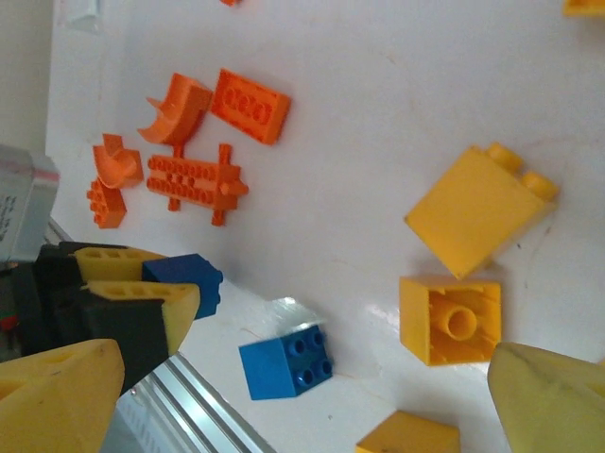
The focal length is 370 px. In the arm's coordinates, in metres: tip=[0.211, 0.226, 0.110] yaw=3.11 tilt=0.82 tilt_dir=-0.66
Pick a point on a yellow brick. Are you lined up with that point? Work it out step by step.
Yellow brick: pixel (450, 325)
Going straight down, the gripper lands at: (420, 309)
Error right in the picture ~ 0.007 m
Error up in the picture ~ -0.007 m
Picture right, in the arm's axes = (cos(yaw), sin(yaw)) = (cos(3.11), sin(3.11)) = (-1.000, 0.032)
Picture up, in the arm's axes = (-sin(yaw), cos(yaw)) = (-0.032, -1.000)
Move = error right * picture right + error up * picture up = 0.007 * (-1.000, 0.032) + (-0.007) * (-0.032, -1.000) = (-0.007, 0.007) m
Goal = tip + move = (0.211, 0.226) + (-0.007, 0.007) = (0.204, 0.233) m
Length of the move = sqrt((-0.007)**2 + 0.007**2) = 0.010 m
Lined up (within 0.02 m)? 0.010 < 0.02, so yes
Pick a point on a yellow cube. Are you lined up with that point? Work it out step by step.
Yellow cube: pixel (482, 205)
Going straight down, the gripper lands at: (420, 309)
Error right in the picture ~ 0.023 m
Error up in the picture ~ 0.041 m
Picture right, in the arm's axes = (cos(yaw), sin(yaw)) = (cos(3.11), sin(3.11)) = (-1.000, 0.032)
Picture up, in the arm's axes = (-sin(yaw), cos(yaw)) = (-0.032, -1.000)
Move = error right * picture right + error up * picture up = 0.023 * (-1.000, 0.032) + 0.041 * (-0.032, -1.000) = (-0.024, -0.040) m
Goal = tip + move = (0.211, 0.226) + (-0.024, -0.040) = (0.187, 0.186) m
Length of the move = sqrt((-0.024)**2 + (-0.040)**2) = 0.047 m
Lined up (within 0.02 m)? 0.047 >= 0.02, so no
